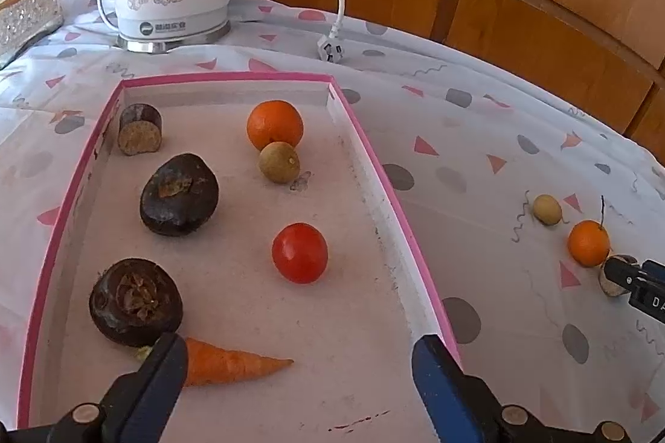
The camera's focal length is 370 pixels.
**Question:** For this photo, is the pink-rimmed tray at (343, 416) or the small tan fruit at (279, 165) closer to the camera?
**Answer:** the pink-rimmed tray

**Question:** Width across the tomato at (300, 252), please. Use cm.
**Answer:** around 3.0 centimetres

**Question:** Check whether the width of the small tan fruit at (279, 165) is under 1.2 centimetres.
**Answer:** no

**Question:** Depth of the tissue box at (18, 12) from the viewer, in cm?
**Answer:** around 34.6 centimetres

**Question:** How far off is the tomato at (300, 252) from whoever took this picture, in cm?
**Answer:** around 18.2 centimetres

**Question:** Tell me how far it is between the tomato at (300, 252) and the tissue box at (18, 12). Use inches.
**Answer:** around 21.8 inches

